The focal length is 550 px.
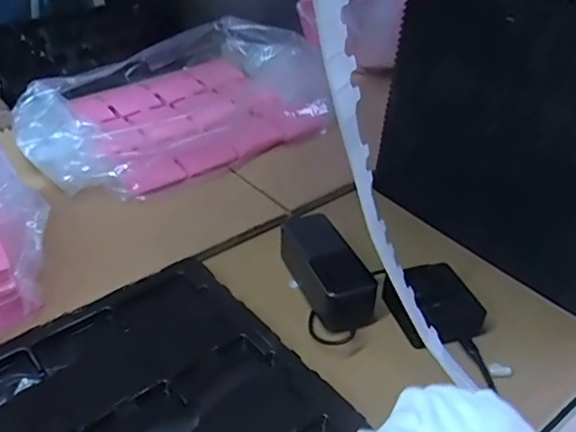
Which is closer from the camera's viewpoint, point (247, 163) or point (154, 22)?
point (247, 163)

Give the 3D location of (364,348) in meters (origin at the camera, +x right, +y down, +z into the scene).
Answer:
(0.072, 0.127, 0.533)

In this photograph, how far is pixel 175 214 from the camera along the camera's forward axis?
70.4 cm

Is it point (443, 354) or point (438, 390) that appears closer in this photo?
point (438, 390)

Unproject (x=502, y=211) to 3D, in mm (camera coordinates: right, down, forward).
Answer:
(293, -7, 777)

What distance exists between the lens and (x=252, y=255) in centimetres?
60.1

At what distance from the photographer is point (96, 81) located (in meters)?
0.92

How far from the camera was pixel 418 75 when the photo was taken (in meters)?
0.72

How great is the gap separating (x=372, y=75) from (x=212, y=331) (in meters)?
0.67

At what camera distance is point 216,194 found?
72.6cm

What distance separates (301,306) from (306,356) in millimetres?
57

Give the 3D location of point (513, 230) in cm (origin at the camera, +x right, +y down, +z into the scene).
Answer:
(31.5, 2.1, 79.7)

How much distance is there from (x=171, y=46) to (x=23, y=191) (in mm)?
565

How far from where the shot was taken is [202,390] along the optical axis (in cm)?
46.6

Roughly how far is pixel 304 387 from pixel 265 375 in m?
0.04

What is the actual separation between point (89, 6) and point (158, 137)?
0.71m

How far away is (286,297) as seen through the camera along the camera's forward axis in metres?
0.59

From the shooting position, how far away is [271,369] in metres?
0.49

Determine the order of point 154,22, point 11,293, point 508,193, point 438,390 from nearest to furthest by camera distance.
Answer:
point 438,390, point 11,293, point 508,193, point 154,22

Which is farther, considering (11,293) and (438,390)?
(11,293)

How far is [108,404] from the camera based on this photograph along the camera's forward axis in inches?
17.74

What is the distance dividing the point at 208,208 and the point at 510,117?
14.77 inches

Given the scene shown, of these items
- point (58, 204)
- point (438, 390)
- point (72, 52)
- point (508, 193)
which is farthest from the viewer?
point (72, 52)
